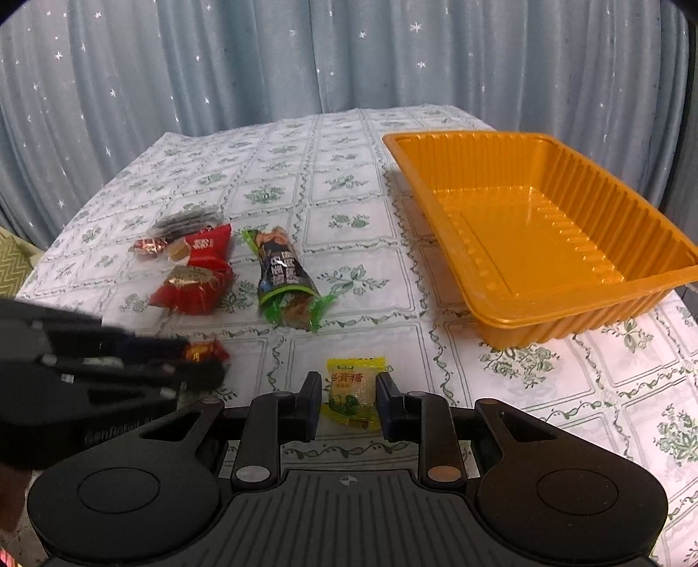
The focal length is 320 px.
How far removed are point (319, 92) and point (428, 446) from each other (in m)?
0.820

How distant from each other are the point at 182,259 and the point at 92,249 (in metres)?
0.204

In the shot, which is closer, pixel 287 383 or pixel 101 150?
pixel 287 383

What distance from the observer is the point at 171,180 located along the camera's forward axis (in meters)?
0.474

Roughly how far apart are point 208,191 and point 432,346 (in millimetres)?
372

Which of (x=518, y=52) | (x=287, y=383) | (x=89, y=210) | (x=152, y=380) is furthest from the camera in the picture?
(x=518, y=52)

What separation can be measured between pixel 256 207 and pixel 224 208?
4.6cm

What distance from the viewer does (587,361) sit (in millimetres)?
167

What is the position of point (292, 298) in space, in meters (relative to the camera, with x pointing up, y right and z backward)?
(0.003, -0.037, -0.221)

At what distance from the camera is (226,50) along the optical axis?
2.006 ft

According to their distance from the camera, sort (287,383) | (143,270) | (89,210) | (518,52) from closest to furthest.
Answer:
(287,383), (143,270), (89,210), (518,52)

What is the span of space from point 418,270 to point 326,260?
7.5cm

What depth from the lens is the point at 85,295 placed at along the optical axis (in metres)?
0.280

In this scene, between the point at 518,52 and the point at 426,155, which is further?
the point at 518,52

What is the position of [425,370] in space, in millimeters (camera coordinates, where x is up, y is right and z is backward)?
(-40, 45, -184)

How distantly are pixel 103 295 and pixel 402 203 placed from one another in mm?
333

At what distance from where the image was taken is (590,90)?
65.4 centimetres

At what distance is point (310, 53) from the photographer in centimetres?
60.6

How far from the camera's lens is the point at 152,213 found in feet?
1.297

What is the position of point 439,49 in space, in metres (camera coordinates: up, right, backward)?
(0.608, 0.222, -0.589)

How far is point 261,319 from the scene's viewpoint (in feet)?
0.750

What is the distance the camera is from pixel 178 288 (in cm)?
22.2
